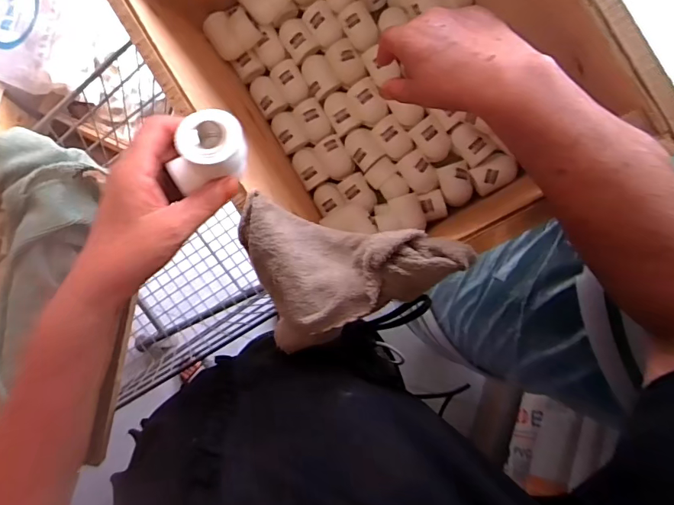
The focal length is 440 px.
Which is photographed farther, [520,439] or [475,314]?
[520,439]

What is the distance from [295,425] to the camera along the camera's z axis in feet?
1.108

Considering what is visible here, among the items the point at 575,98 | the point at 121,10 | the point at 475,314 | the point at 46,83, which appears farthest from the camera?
the point at 46,83

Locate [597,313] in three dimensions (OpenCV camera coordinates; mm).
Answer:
(271, 64, 483)

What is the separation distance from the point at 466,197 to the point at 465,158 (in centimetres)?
4.7

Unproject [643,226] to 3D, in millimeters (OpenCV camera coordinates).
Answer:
(190, -16, 288)

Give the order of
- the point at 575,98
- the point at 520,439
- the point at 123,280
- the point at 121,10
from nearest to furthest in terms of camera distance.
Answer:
the point at 123,280, the point at 575,98, the point at 121,10, the point at 520,439

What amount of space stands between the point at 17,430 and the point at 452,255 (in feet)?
1.053

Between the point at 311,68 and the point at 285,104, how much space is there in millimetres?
55

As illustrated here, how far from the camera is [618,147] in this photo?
29.3 centimetres

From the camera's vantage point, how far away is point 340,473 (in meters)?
0.280

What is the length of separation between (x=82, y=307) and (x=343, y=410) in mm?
195

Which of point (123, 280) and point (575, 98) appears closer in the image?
point (123, 280)

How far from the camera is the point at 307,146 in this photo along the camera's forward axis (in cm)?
58.0

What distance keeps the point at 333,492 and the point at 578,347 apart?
0.387 m

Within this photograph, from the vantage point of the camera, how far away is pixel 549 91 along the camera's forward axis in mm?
289

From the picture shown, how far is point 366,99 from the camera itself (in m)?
0.544

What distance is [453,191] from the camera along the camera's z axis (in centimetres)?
55.8

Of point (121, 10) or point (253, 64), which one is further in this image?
point (253, 64)

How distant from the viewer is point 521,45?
313 millimetres

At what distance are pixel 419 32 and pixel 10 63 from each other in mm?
1039

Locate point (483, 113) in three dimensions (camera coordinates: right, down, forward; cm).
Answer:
(10.3, -9.8, 32.0)

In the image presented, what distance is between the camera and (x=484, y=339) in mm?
790
